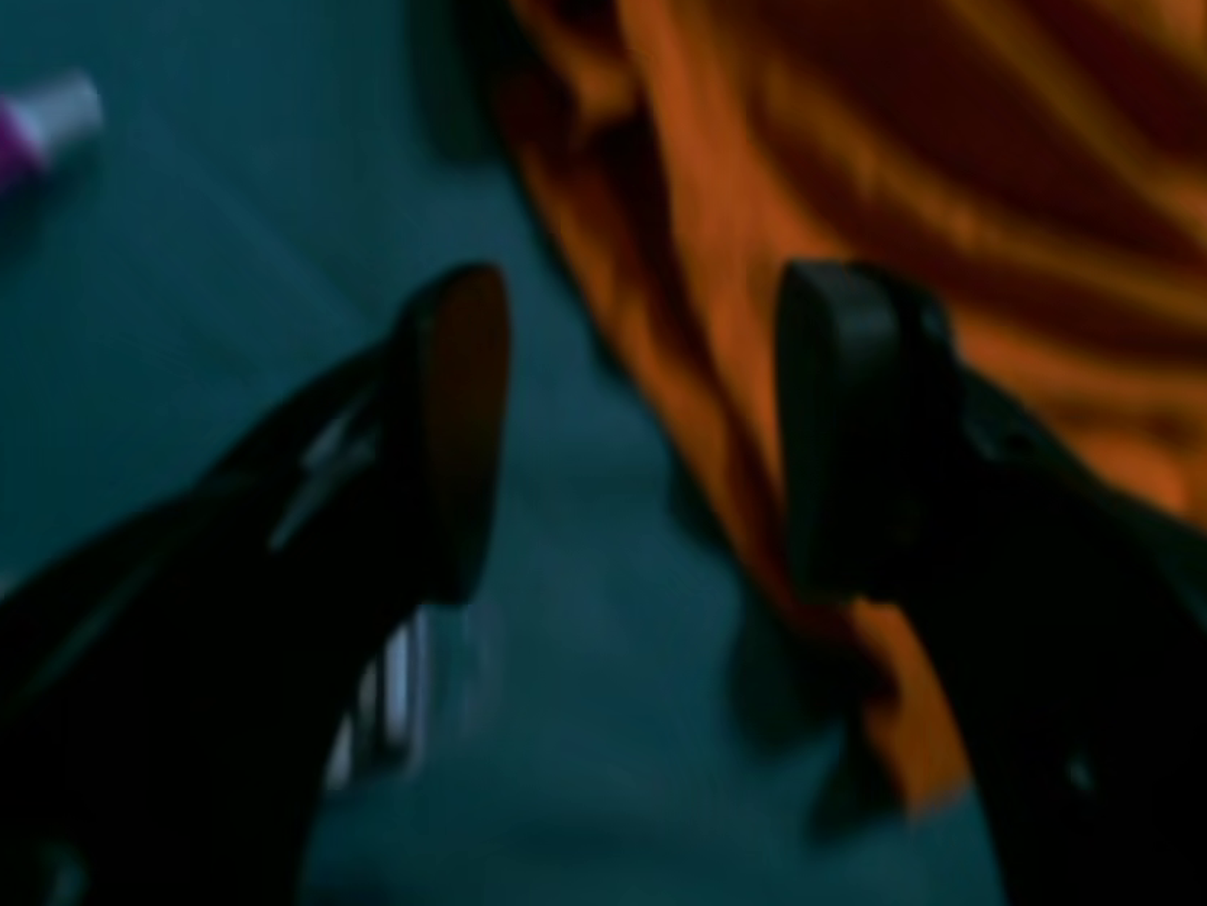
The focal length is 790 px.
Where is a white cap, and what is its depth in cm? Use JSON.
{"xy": [57, 106], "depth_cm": 20.0}
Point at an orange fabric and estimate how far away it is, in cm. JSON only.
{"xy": [1133, 92], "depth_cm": 31.0}
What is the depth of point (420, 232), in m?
0.23
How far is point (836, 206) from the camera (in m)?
0.27
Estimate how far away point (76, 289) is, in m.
0.20
